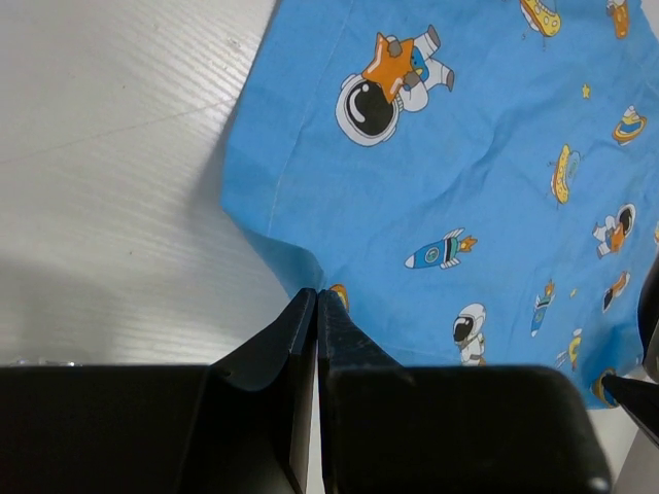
- In terms of distance from the camera, by what margin does the spot at column 616, row 219 exceed the spot at column 346, row 37? Reply in plain English.
- Close to 0.213m.
- Measure the straight-line distance from the spot at column 346, row 37 to the spot at column 24, row 197. Reply in plain English.
- About 0.151m, straight-line.
- Looking at this photo, what's the depth of the spot at column 85, row 307? Reply in plain English.
- About 0.158m.
